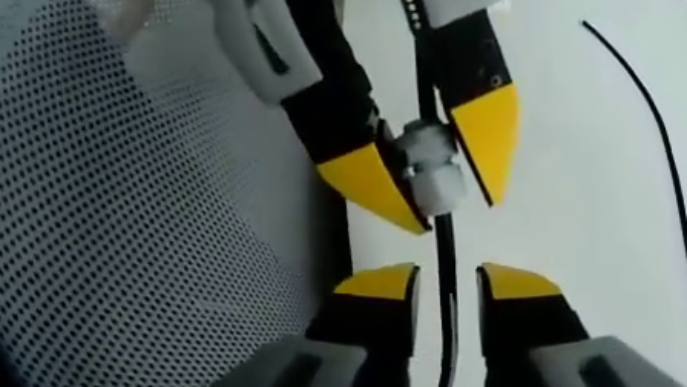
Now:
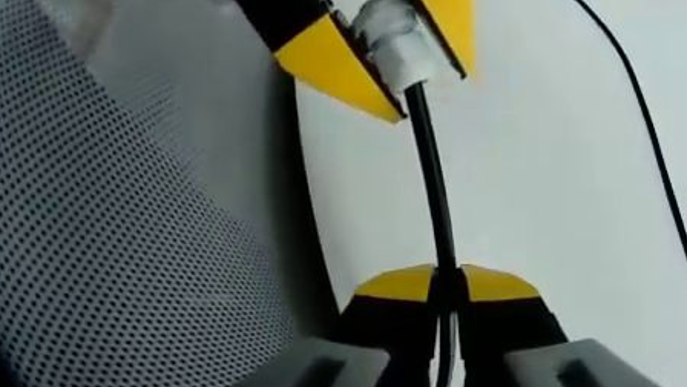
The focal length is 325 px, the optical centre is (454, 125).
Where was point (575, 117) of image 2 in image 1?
[610, 179]
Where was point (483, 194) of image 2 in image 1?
[518, 249]
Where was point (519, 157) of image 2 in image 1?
[554, 215]
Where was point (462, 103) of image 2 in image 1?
hidden
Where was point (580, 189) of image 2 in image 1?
[607, 250]
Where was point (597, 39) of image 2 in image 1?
[635, 100]
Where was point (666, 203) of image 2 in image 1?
[685, 267]
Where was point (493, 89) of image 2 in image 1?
[535, 147]
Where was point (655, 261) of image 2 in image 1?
[668, 322]
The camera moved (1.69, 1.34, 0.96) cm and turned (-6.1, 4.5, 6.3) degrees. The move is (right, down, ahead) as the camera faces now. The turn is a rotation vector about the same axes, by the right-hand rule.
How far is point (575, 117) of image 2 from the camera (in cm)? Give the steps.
In image 1: (610, 179)
Lens distortion: too large to triangulate
Estimated depth ≈ 29.4 cm
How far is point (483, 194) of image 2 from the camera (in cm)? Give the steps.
In image 1: (518, 249)
Lens distortion: too large to triangulate
Estimated depth ≈ 23.3 cm
